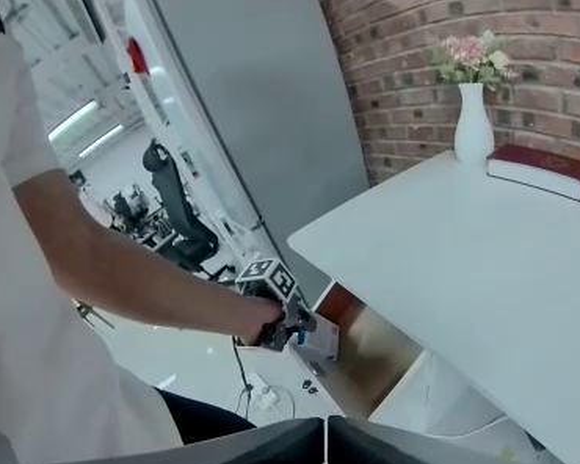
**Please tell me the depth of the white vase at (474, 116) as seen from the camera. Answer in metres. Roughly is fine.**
Close to 0.50m.

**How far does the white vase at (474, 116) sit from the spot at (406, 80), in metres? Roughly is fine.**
approx 0.33m

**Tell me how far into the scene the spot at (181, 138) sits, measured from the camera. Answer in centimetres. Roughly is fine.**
About 110cm from the camera.

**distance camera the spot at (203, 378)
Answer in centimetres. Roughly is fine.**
Its depth is about 134cm.

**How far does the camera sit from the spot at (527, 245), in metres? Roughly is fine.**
About 0.27m.

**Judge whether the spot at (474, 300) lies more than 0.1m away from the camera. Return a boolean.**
True

